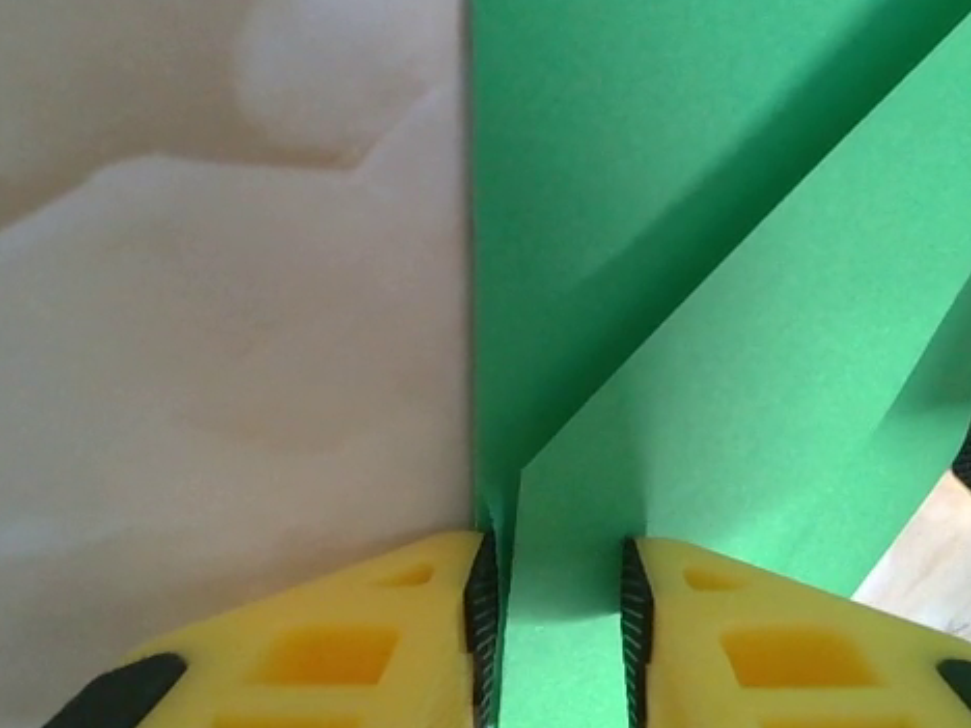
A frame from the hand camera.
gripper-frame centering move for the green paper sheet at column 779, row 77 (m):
right by 0.022, then up by 0.054
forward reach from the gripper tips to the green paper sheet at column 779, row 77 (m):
0.014
